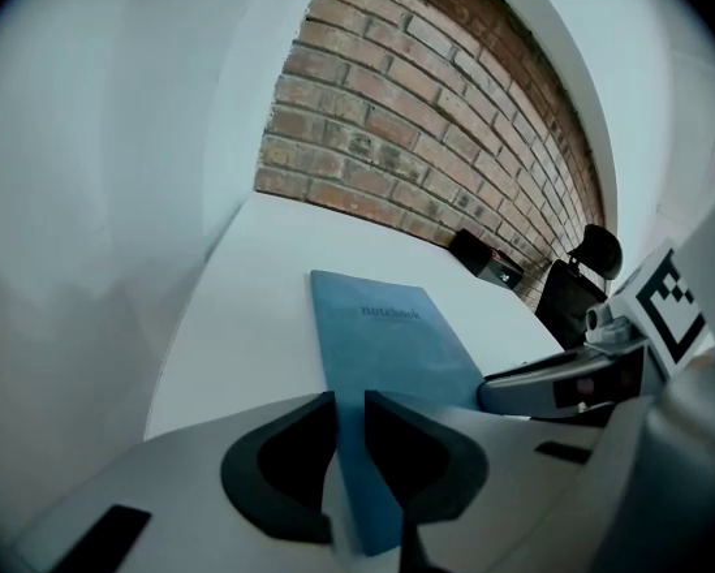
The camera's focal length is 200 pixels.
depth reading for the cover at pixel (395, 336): 16.4 centimeters
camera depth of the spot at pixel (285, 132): 30.0 centimeters
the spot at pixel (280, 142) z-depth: 30.8 centimeters
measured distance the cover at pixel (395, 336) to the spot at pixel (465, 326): 14.7 centimeters
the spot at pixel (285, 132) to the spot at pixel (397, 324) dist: 38.3 centimeters
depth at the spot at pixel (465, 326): 25.2 centimeters
